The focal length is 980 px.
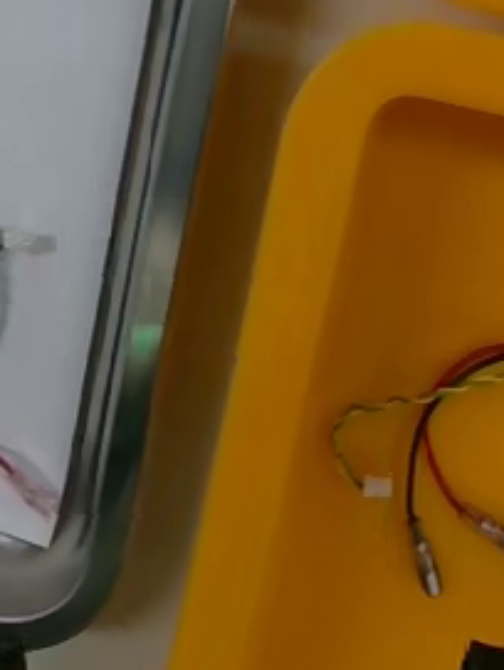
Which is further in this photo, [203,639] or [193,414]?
[193,414]

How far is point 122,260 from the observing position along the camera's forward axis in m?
0.27

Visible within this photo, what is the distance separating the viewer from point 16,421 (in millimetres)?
293

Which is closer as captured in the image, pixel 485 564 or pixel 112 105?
pixel 112 105

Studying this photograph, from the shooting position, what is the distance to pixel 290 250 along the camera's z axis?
0.20 meters

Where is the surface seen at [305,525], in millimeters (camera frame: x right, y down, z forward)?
(15, 53, 290)

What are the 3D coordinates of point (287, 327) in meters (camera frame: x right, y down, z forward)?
(0.007, -0.002, 0.204)

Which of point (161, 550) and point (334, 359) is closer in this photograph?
point (334, 359)

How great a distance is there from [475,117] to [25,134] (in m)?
0.12

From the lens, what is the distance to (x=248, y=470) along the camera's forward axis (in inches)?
8.48

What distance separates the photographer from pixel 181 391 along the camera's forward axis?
0.29 metres

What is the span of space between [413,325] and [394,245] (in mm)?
22

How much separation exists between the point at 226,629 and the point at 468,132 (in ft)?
0.44

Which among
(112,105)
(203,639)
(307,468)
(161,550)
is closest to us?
(203,639)

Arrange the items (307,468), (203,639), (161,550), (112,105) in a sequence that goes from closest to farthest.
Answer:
(203,639)
(112,105)
(307,468)
(161,550)

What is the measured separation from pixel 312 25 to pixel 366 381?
0.10 m

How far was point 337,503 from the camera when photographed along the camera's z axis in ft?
0.94

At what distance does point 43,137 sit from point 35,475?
3.99 inches

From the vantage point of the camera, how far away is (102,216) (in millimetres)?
270

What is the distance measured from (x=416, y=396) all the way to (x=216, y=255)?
0.221 feet

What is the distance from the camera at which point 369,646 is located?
0.30 m

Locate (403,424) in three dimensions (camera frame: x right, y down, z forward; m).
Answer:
(0.042, 0.024, 0.275)

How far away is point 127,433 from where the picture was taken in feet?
0.84
